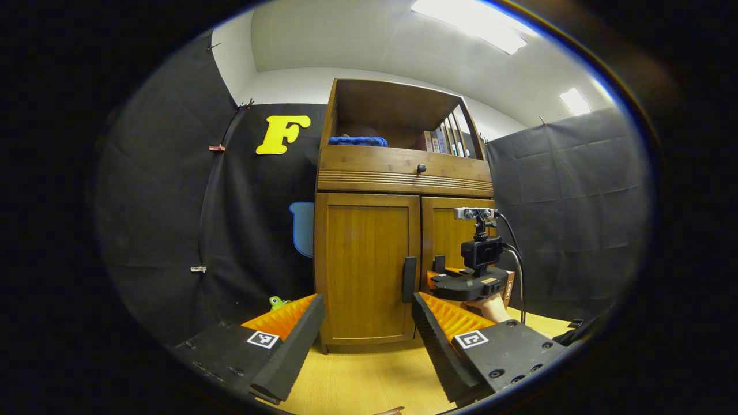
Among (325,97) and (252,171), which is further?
(325,97)

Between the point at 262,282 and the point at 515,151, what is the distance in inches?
77.60

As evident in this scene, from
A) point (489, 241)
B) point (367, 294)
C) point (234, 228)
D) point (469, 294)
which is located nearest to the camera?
point (469, 294)

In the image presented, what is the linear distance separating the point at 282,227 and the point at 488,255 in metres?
0.867

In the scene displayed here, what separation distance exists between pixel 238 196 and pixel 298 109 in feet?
2.438

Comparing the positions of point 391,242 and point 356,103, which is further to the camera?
point 356,103

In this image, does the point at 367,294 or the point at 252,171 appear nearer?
the point at 367,294

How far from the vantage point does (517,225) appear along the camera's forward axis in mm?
995

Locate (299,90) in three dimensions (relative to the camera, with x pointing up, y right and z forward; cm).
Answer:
(105.2, -52.6, 108.9)

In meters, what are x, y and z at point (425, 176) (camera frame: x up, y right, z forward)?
(0.107, 0.168, 0.504)

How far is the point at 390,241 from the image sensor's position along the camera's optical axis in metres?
0.464

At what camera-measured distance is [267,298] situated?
77.2 cm

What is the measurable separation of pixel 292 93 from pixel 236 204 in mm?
1032

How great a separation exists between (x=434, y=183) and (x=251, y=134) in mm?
1078

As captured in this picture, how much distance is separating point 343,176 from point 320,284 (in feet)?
1.068

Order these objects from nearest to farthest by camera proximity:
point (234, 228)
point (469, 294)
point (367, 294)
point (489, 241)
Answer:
point (469, 294) < point (489, 241) < point (367, 294) < point (234, 228)

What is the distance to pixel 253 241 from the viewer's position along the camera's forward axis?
31.64 inches

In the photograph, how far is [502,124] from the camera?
1.734m

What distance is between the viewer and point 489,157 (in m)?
1.268

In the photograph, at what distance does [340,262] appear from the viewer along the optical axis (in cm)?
44.3

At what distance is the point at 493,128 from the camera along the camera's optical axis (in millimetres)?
1639

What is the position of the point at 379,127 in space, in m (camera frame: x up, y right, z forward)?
(0.531, 0.069, 0.952)

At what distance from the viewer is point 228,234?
0.757 m
